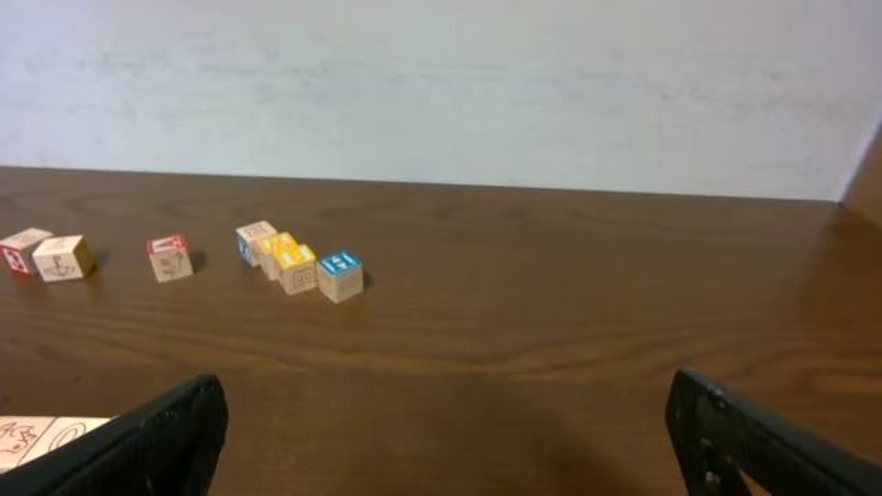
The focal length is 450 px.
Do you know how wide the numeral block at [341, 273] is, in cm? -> 4.0
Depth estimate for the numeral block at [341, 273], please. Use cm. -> 37.3
